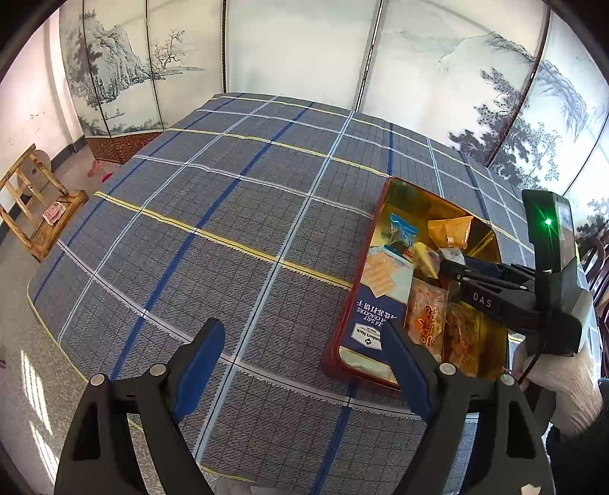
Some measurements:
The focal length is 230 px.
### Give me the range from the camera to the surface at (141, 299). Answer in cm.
19.6 centimetres.

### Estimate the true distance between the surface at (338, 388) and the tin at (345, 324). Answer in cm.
Best guess: 6.0 centimetres.

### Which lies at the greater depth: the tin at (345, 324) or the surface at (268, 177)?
The surface at (268, 177) is further away.

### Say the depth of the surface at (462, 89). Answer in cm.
It's 43.3 centimetres away.

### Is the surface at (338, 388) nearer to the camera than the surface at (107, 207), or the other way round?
Pretty sure it's the surface at (338, 388).

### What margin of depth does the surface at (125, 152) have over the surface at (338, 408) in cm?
92.4 centimetres.

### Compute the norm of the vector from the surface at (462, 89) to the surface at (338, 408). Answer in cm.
Roughly 81.3 centimetres.

